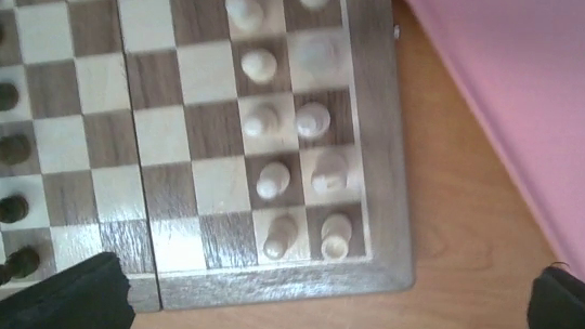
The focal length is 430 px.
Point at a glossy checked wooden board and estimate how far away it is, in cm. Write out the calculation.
Position in the image: (121, 52)
Edges: (21, 93), (398, 93)
Size in the image = 398 − 21 = 377 px
True size ≈ 20.7 cm
Distance from the camera = focal length × true size ÷ size in the image = 430 × 20.7 ÷ 377 = 23.6 cm
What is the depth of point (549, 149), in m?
0.241
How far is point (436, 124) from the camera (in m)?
0.247
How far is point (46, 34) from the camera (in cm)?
22.9
